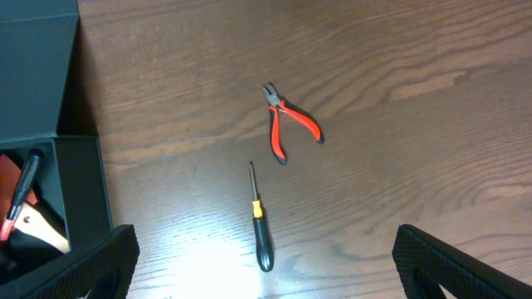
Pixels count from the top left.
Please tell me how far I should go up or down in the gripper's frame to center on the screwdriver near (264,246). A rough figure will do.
down: 0.20 m
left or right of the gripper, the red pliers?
right
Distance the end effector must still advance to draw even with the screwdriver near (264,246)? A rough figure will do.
0.21 m
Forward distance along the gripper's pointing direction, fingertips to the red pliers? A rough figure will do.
0.29 m
